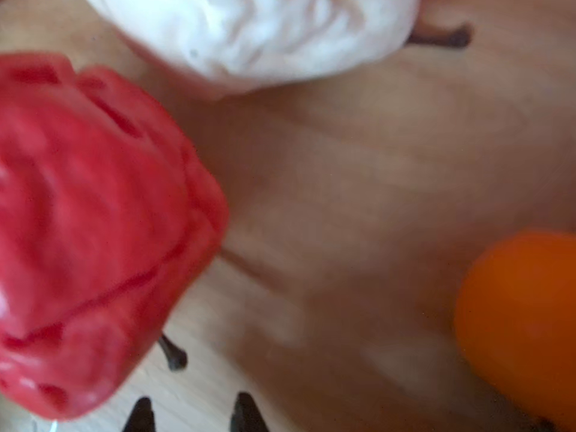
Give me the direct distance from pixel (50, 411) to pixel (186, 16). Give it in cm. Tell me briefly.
The distance of pixel (50, 411) from pixel (186, 16) is about 7.6cm.

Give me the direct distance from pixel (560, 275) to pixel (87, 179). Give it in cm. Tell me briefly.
The distance of pixel (560, 275) from pixel (87, 179) is about 8.3cm.

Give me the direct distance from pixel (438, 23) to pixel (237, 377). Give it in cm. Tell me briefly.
The distance of pixel (438, 23) from pixel (237, 377) is about 10.8cm.

